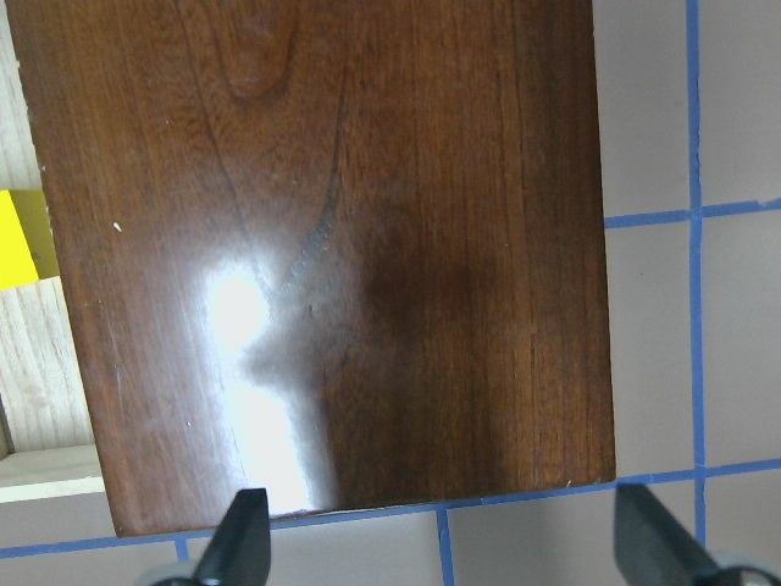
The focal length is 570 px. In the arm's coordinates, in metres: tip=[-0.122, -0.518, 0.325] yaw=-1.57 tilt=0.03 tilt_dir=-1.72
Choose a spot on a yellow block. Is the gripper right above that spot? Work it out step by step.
Yellow block: pixel (17, 267)
Going straight down, the gripper lands at: (413, 382)
Gap right in the image ≈ -0.210 m
Gap up in the image ≈ 0.060 m
Image right, in the arm's axes = (cos(yaw), sin(yaw)) = (cos(-1.57), sin(-1.57)) = (0.001, -1.000)
Image up, in the arm's axes = (-sin(yaw), cos(yaw)) = (1.000, 0.001)
Move = gap right × image right + gap up × image up = -0.210 × (0.001, -1.000) + 0.060 × (1.000, 0.001) = (0.060, 0.210) m
Target = tip + move = (-0.122, -0.518) + (0.060, 0.210) = (-0.062, -0.308) m
Length of the move = √(0.060² + 0.210²) = 0.218 m
Lined up (within 0.02 m)? 0.218 ≥ 0.02, so no
